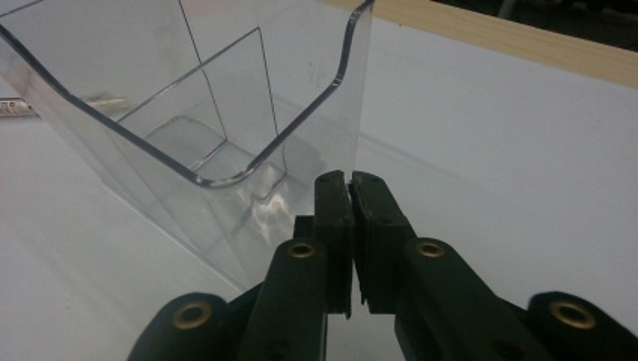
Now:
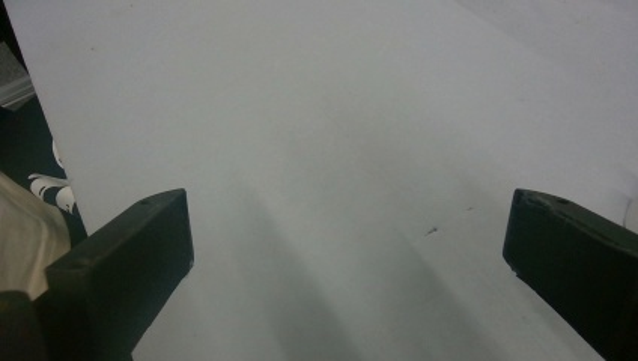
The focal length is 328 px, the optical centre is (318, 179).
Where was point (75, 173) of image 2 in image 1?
out of view
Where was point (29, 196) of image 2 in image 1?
out of view
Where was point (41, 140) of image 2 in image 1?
out of view
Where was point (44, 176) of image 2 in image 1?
out of view
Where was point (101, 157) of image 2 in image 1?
out of view
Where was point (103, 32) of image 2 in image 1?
out of view
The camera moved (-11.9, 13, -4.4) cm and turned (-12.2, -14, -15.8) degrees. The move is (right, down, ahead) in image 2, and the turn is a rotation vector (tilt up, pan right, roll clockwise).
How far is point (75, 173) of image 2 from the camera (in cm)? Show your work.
Match in image 1: out of view, so can't triangulate
Depth ≈ 15.8 cm
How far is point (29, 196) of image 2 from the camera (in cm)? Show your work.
Match in image 1: out of view, so can't triangulate
Depth ≈ 23.6 cm
